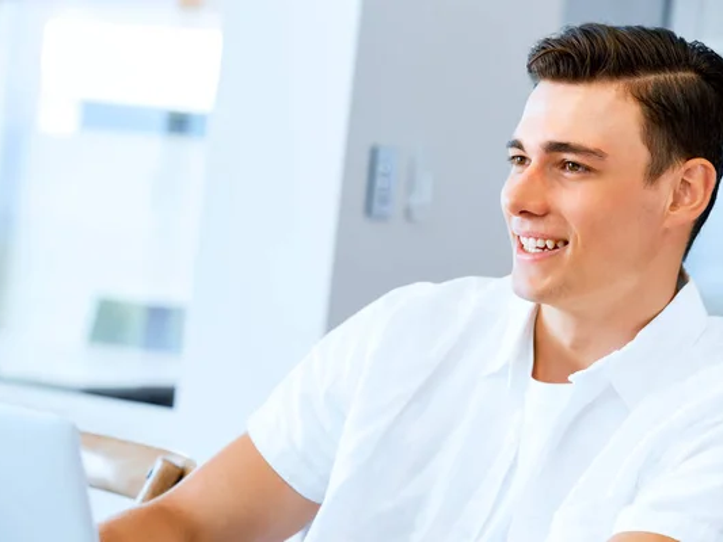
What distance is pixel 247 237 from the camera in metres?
2.54

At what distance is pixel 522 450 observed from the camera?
1603 mm

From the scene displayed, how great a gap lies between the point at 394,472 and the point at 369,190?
36.3 inches

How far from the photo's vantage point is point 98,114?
300 centimetres

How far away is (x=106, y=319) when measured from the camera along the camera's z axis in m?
3.01

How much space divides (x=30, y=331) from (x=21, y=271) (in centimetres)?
13

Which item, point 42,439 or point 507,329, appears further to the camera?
point 507,329

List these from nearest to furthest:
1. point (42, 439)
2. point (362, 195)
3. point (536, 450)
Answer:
point (42, 439), point (536, 450), point (362, 195)

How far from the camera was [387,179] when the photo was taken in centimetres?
251

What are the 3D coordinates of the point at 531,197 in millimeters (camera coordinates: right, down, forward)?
(197, -86, 1633)

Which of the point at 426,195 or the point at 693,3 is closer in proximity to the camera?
the point at 426,195

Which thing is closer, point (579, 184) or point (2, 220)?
point (579, 184)

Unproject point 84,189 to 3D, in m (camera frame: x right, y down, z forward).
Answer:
(-0.59, -0.18, 3.01)

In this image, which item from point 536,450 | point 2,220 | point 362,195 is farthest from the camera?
point 2,220

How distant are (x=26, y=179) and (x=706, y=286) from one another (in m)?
2.26

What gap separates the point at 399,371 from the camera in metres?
1.70

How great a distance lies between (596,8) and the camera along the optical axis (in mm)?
3929

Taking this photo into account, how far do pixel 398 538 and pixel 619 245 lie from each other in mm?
428

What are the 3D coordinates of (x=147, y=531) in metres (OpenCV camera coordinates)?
(-0.24, 0.29, 1.58)

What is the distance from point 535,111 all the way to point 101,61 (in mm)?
1550

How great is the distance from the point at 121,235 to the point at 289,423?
4.39ft

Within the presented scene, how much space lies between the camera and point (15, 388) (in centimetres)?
298

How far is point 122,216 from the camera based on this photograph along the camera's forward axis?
118 inches
